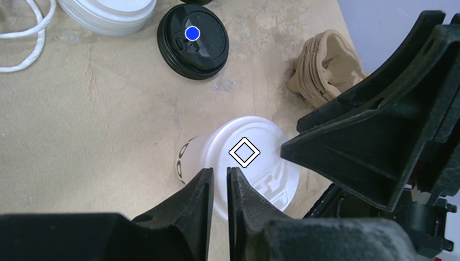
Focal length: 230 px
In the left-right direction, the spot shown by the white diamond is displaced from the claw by 0.016m right.
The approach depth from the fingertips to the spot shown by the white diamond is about 0.027m.
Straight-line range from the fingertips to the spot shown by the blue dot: 0.192m.
